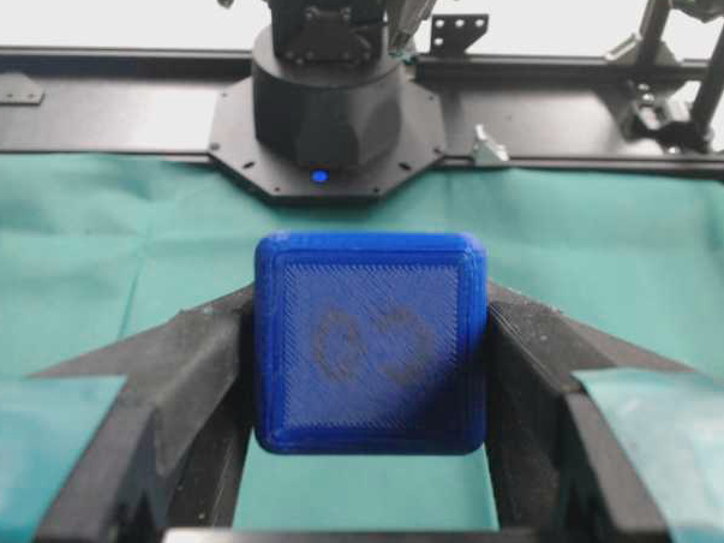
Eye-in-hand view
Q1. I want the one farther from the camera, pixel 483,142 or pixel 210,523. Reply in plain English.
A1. I'd go with pixel 483,142.

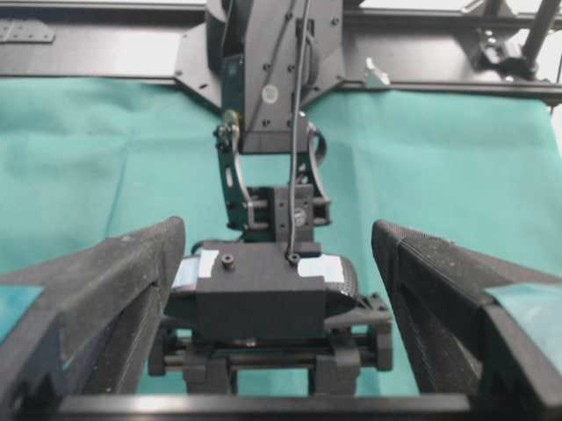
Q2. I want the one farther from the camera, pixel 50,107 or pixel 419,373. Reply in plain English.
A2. I'd go with pixel 50,107.

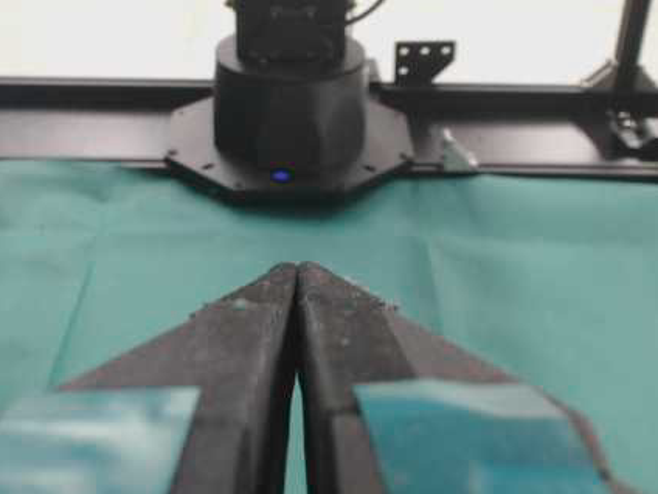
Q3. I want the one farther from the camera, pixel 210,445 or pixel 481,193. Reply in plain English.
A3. I'd go with pixel 481,193.

